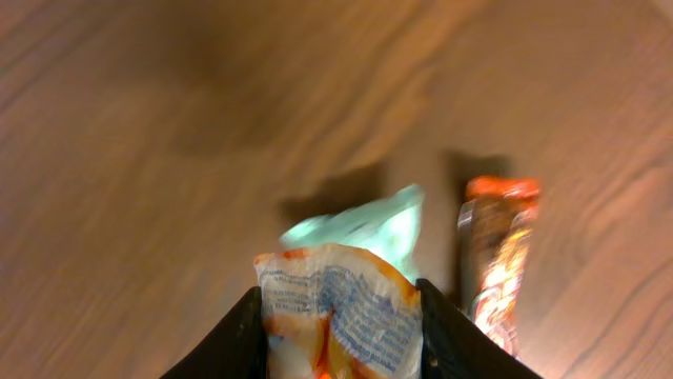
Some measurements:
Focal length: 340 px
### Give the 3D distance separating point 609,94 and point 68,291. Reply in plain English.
My estimate is 41.6 cm.

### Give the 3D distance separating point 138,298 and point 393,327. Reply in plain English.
My estimate is 21.2 cm.

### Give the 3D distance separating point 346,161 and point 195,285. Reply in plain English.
My estimate is 13.5 cm.

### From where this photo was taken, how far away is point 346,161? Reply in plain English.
About 24.1 cm from the camera.

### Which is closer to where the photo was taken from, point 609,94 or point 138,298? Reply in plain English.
Point 138,298 is in front.

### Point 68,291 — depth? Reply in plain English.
It's roughly 22.2 cm from the lens.

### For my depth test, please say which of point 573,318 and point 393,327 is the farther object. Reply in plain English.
My answer is point 573,318.

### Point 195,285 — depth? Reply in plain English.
It's 23.2 cm away.

